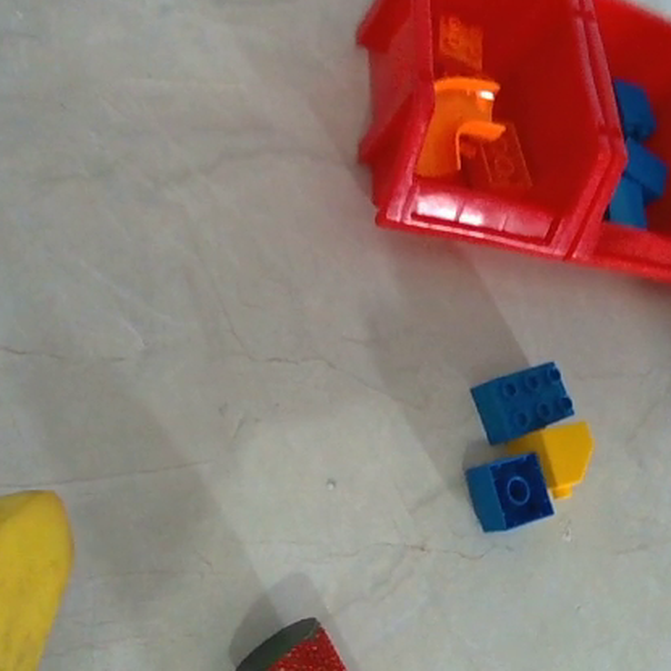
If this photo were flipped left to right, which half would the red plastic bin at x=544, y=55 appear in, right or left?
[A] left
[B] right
A
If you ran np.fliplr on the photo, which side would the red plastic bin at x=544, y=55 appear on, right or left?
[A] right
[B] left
B
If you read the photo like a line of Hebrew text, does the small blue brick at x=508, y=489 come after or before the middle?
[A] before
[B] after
A
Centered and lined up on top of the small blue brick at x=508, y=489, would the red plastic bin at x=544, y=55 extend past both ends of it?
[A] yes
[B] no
A
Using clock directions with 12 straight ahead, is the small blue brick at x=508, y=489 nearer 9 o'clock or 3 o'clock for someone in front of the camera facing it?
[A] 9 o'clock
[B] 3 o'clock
A
